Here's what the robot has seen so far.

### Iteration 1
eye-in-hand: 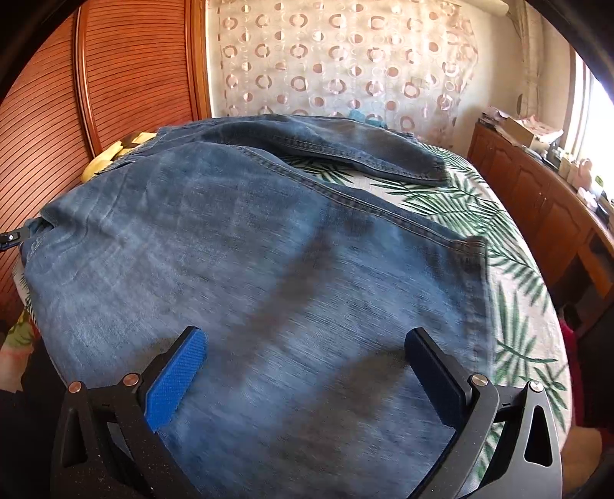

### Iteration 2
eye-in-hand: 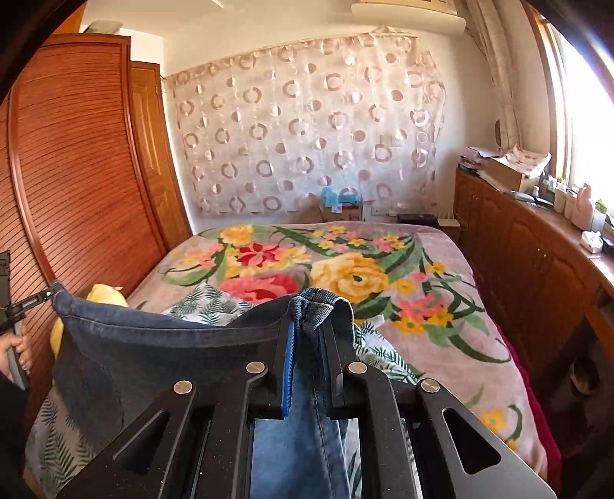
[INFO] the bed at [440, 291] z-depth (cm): 70
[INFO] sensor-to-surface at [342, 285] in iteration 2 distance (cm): 80
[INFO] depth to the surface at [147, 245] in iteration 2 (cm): 107
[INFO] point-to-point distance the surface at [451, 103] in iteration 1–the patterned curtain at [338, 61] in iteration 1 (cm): 97
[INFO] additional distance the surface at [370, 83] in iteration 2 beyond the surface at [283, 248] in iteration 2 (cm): 27
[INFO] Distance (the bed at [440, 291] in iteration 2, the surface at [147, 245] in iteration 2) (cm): 134
